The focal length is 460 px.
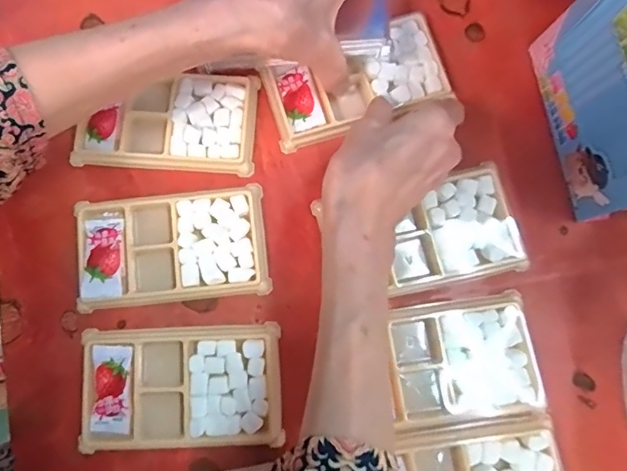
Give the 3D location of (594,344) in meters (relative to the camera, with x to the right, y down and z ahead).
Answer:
(0.195, 0.076, 0.354)

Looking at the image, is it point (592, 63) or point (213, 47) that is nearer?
point (213, 47)

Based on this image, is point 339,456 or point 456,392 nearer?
point 339,456

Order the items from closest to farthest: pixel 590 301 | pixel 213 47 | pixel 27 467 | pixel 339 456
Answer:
pixel 339 456 → pixel 213 47 → pixel 27 467 → pixel 590 301

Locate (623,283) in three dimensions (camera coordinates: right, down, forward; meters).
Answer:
(0.217, 0.033, 0.358)

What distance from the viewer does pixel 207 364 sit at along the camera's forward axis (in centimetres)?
31.2

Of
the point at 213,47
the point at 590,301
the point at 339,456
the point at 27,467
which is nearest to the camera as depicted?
the point at 339,456

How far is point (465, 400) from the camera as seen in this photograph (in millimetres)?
326

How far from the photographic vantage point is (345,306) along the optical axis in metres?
0.241

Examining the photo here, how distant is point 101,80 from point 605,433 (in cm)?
38.9

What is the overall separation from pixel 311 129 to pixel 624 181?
0.663 feet

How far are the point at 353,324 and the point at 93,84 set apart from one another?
19.0cm

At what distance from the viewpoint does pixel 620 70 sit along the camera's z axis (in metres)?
0.301

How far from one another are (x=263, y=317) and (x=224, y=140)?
13.3cm

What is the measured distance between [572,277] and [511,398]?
0.100m

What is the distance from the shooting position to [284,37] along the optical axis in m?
0.266

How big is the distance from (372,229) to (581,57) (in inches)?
7.80

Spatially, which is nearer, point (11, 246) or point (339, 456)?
point (339, 456)

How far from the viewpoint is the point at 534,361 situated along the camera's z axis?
0.328 meters

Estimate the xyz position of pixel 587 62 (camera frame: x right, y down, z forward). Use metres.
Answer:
(0.178, -0.114, 0.323)

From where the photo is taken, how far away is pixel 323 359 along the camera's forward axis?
0.240 metres

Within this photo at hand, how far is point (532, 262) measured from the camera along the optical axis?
360mm

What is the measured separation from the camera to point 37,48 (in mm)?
228
